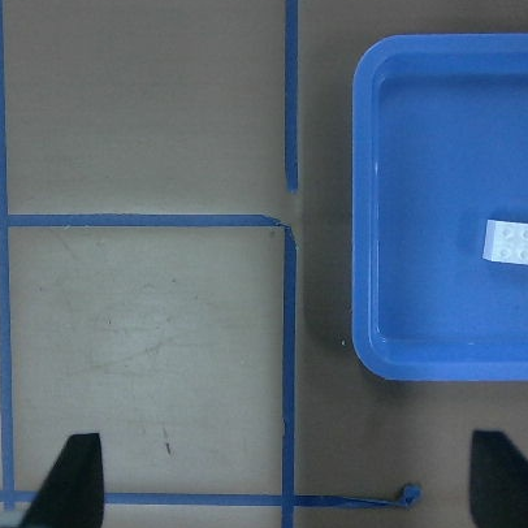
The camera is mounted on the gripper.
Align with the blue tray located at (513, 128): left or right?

Right.

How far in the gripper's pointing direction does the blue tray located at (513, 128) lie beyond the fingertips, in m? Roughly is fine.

0.34m or so.

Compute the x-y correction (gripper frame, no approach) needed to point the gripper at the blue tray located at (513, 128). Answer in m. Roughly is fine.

Move 0.20m to the right and 0.10m up.

